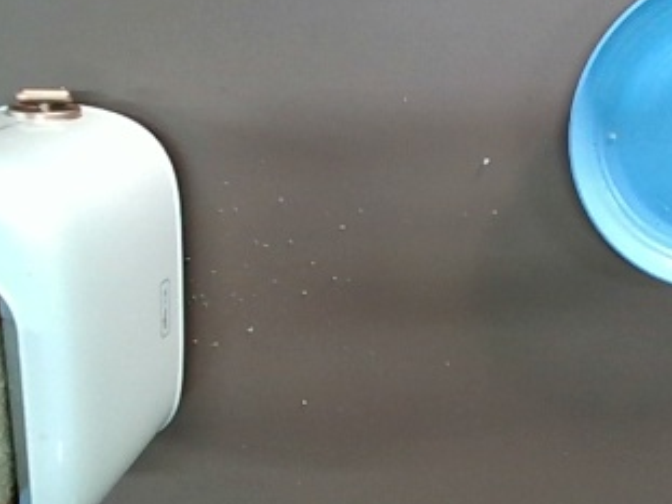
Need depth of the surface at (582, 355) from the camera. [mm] 552
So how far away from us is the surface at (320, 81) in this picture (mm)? 530
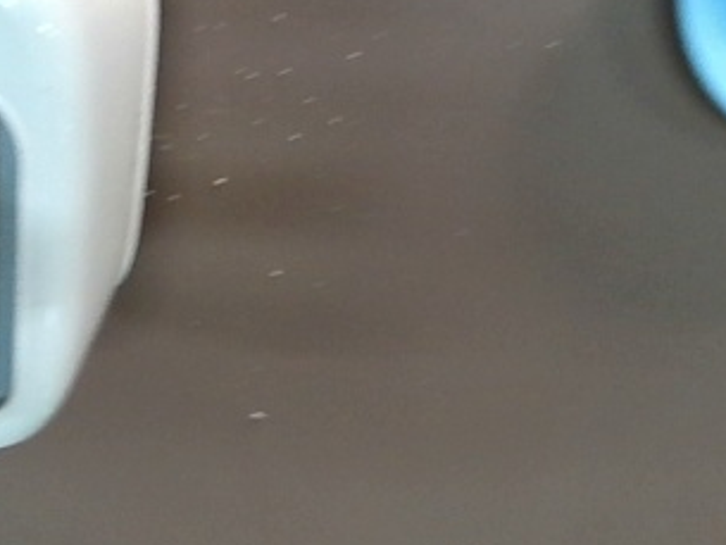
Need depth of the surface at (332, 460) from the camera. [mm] 595
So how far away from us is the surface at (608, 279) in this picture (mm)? 543
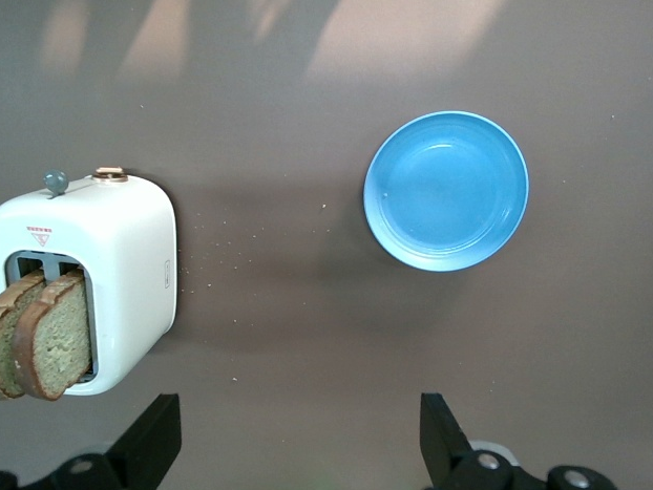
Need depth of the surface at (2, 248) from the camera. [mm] 396
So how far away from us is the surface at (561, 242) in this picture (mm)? 534
